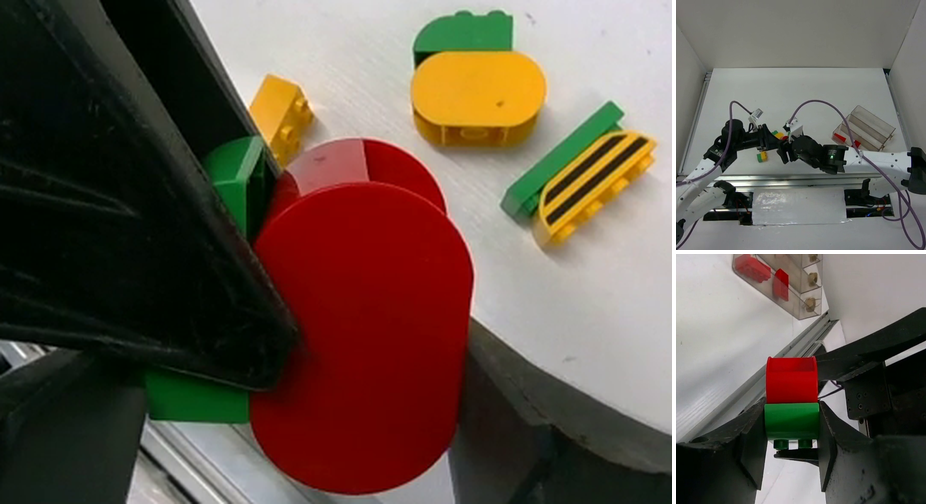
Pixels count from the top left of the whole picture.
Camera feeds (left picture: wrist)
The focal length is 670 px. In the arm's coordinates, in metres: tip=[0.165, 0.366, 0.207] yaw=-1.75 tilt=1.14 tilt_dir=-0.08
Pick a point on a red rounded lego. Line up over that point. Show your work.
Red rounded lego: pixel (370, 332)
Where the gripper would land: (293, 323)
Error right in the image ≈ 0.021 m
Error up in the image ≈ -0.005 m
Image right, in the arm's axes = (cos(yaw), sin(yaw)) = (cos(-1.75), sin(-1.75)) = (-0.178, -0.984)
Image up, in the arm's axes = (-sin(yaw), cos(yaw)) = (0.984, -0.178)
Move = error right · image right + error up · image up = 0.021 · (-0.178, -0.984) + (-0.005) · (0.984, -0.178) = (-0.009, -0.020) m
Target = tip + move = (0.165, 0.366) + (-0.009, -0.020) = (0.156, 0.346) m
Length of the move = √((-0.009)² + (-0.020)²) = 0.022 m
Lined up to begin with (within 0.02 m)? 0.022 ≥ 0.02, so no
